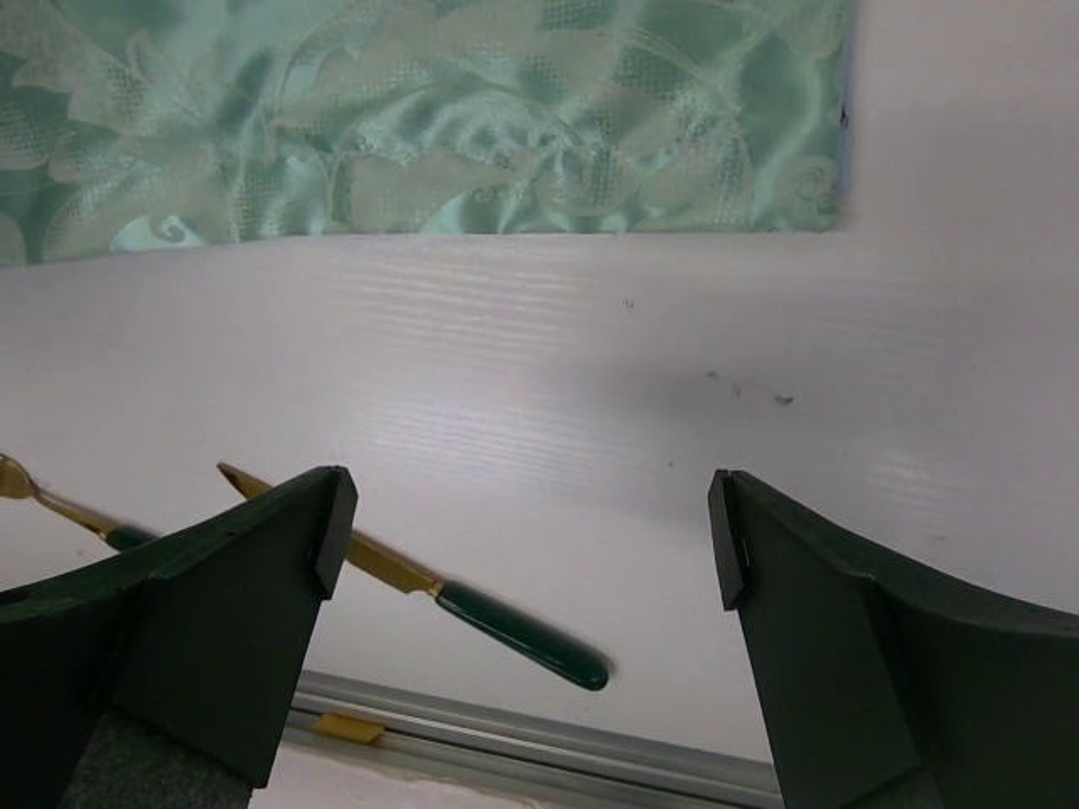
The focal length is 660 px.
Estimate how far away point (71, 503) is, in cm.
32.4
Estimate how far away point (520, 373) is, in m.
0.25
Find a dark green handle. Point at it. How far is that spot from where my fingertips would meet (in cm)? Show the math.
Where the fingertips would meet: at (528, 484), depth ~ 14.9 cm
Dark green handle: at (511, 627), depth ~ 28.4 cm
Ahead = object depth - fingertip depth = 28.4 - 14.9 = 13.5 cm
Right of the fingertips ~ -1.3 cm
Down from the fingertips ~ 7.9 cm
Straight-line distance = sqrt(ahead**2 + right**2 + down**2) = sqrt(13.5**2 + (-1.3)**2 + 7.9**2) = 15.7 cm
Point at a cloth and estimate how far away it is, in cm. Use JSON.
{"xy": [166, 122], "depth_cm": 24.3}
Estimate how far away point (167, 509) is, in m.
0.31
